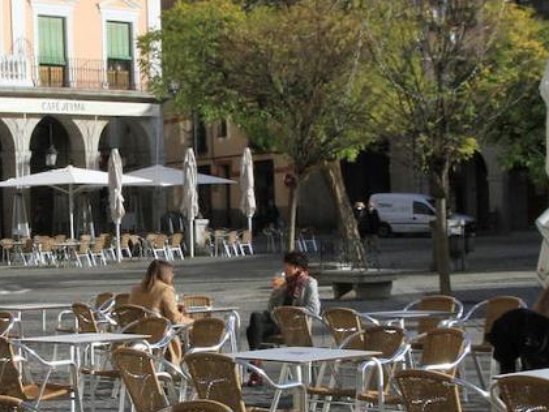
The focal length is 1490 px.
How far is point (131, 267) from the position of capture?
34.0 meters

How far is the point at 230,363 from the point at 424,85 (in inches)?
593

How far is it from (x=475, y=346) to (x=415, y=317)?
6.04 ft

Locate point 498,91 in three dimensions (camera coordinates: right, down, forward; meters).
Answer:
(3.82, -1.94, 25.69)

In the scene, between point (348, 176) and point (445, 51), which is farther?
point (348, 176)

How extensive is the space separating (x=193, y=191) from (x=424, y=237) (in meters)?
11.5

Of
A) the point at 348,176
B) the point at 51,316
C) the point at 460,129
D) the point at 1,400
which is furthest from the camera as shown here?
the point at 348,176

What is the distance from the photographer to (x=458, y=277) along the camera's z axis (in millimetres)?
26382

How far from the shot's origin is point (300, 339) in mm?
10937

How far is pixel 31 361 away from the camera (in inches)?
559

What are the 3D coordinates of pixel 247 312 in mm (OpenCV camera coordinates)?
(-368, 1422, 19953)

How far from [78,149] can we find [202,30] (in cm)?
786

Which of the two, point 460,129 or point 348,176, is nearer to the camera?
point 460,129

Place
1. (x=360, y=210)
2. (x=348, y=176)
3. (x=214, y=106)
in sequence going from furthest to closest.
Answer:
1. (x=348, y=176)
2. (x=360, y=210)
3. (x=214, y=106)

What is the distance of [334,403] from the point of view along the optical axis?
1166 centimetres

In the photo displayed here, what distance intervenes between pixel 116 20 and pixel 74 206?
18.4ft

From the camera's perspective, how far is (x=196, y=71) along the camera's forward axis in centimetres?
3591

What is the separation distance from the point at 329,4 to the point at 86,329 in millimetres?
18648

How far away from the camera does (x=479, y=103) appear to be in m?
24.0

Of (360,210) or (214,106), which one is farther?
(360,210)

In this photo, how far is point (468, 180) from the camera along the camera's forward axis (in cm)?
4972

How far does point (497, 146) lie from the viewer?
4546 cm

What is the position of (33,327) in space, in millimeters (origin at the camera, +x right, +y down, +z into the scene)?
(-2822, 1426, 17335)
